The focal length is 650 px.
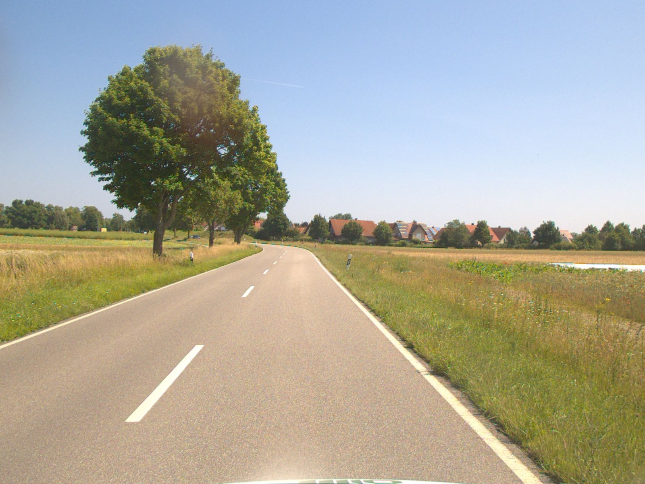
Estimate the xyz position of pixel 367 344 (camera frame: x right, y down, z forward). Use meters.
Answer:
(0.67, 1.47, 9.81)

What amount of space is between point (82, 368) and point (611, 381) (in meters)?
6.14

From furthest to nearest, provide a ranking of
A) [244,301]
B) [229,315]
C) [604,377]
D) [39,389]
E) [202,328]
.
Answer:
[244,301], [229,315], [202,328], [604,377], [39,389]

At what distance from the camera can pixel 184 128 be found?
33.1 meters

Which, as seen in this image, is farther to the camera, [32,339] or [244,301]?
[244,301]

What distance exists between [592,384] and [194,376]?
14.3 ft

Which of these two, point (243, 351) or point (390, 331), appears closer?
point (243, 351)

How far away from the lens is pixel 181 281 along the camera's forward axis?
78.6 feet

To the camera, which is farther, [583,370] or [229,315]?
[229,315]

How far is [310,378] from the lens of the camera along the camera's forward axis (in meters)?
7.31

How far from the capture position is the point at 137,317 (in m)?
12.8

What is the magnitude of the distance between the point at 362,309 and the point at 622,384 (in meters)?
8.18

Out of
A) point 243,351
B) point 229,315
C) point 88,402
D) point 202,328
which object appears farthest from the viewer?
point 229,315

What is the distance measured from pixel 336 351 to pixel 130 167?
26.2m

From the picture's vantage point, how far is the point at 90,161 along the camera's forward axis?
37262 mm

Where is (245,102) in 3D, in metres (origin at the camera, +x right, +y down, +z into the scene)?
(-4.66, -7.97, 39.06)

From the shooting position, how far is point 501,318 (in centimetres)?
1168

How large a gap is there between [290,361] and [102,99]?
29124 millimetres

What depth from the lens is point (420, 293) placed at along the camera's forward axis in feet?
56.2

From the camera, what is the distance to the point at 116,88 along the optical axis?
33488 millimetres

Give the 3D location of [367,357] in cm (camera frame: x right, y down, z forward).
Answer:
(60, 146, 867)

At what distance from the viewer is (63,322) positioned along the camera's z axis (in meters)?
12.0

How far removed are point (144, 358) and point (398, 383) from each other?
134 inches
